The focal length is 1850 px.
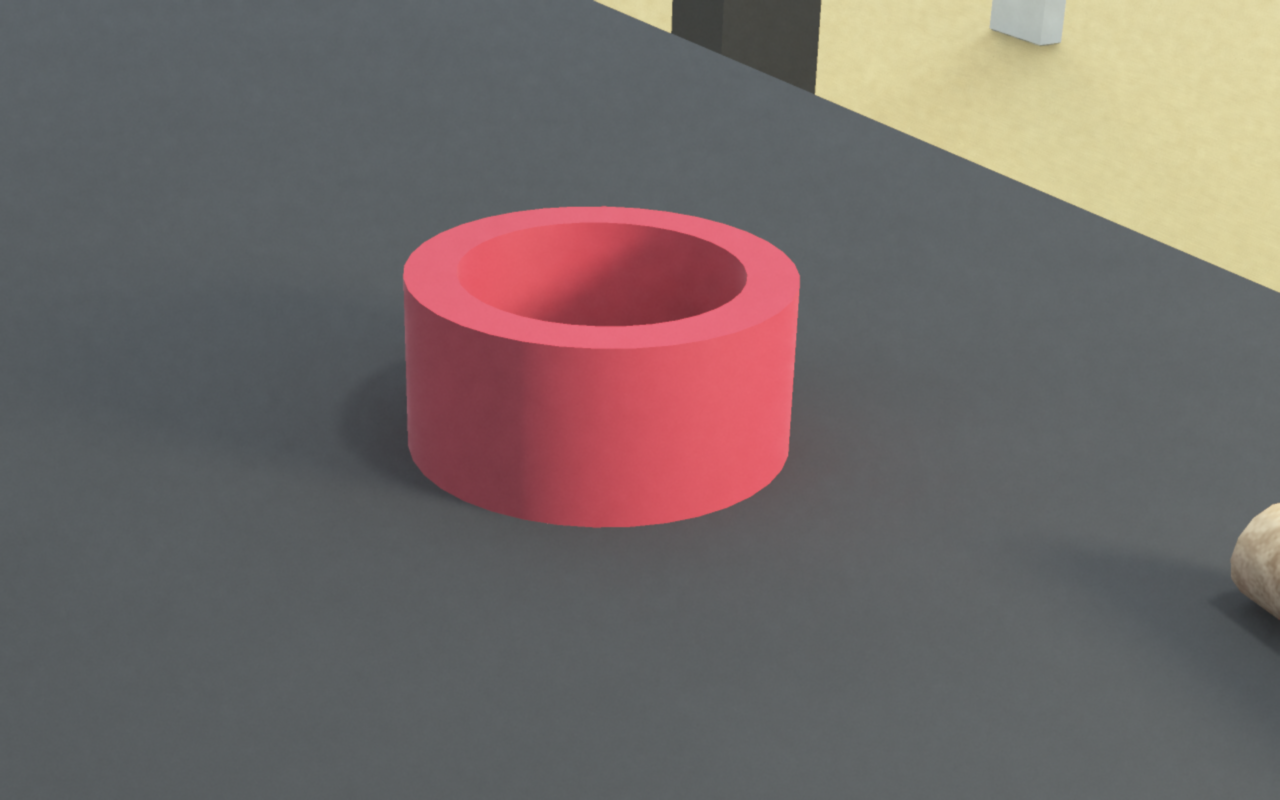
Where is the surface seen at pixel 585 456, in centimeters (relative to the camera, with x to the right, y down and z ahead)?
(-1.3, 1.4, 44.8)

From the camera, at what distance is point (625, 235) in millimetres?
519

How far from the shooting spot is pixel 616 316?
0.529 m

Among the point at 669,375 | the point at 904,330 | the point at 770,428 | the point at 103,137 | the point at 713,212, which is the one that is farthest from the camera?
the point at 103,137

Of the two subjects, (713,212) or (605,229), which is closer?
(605,229)

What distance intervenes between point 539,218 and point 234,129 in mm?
278

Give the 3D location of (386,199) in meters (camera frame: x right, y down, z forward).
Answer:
(-0.093, -0.074, 0.679)

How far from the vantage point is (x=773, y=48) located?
6.517 feet

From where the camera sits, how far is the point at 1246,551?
420 millimetres

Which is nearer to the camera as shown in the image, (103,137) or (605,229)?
(605,229)

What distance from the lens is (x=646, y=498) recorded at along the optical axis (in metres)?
0.455

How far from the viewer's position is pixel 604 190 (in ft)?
2.281

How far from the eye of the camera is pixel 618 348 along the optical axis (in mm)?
437

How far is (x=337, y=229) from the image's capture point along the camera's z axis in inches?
25.51

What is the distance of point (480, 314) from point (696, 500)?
0.071 m

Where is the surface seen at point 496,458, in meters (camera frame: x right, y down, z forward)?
(-0.035, 0.014, 0.456)

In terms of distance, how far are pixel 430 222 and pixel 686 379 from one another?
0.775 feet

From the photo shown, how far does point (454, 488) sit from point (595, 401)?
50 mm

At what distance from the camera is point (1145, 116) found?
10.463ft

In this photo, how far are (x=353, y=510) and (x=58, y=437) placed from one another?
9.2 cm

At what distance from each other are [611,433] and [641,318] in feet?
0.289

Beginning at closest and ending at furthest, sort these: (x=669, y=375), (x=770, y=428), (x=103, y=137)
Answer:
1. (x=669, y=375)
2. (x=770, y=428)
3. (x=103, y=137)
